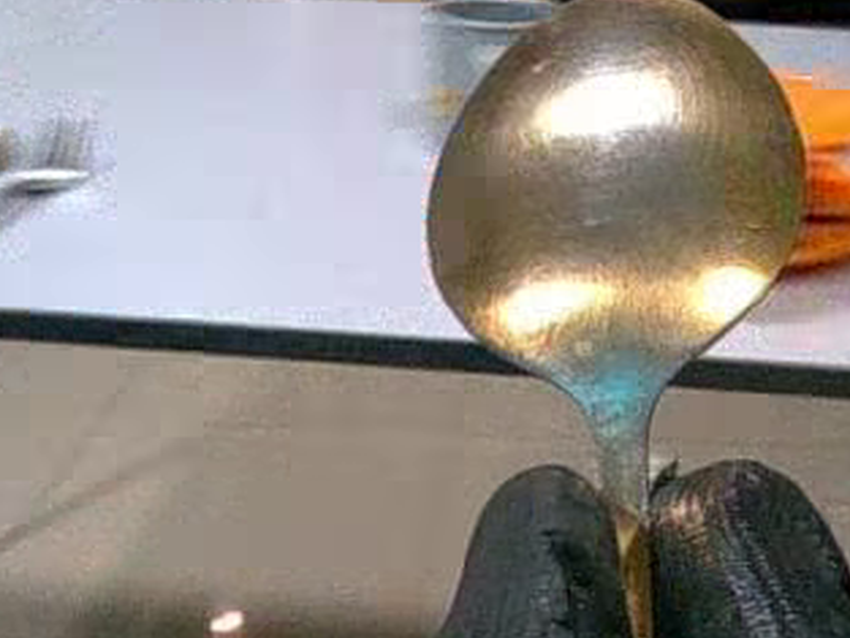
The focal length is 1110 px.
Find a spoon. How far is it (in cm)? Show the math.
Position in the image: (615, 196)
Opposite edges: (429, 230), (716, 338)
Apparent span = √((716 - 429)² + (338 - 230)²) = 307 px
Actual span ≈ 3.4 cm
Depth = focal length × actual span / apparent span = 1110 × 3.4 / 307 = 12.3 cm
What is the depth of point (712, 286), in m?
0.115
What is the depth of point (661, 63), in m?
0.118
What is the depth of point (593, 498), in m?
0.098
